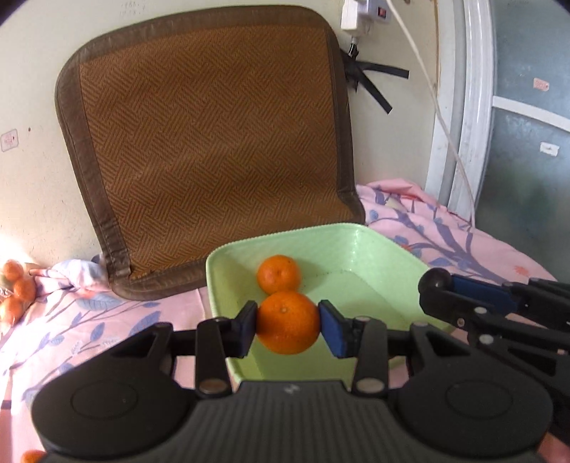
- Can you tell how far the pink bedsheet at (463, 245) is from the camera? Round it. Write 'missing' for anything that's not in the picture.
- Around 34 cm.
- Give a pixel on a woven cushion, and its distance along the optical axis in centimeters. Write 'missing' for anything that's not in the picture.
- (210, 142), 30 cm
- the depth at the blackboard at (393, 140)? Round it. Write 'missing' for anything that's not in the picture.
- missing
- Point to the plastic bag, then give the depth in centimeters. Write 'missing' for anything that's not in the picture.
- missing
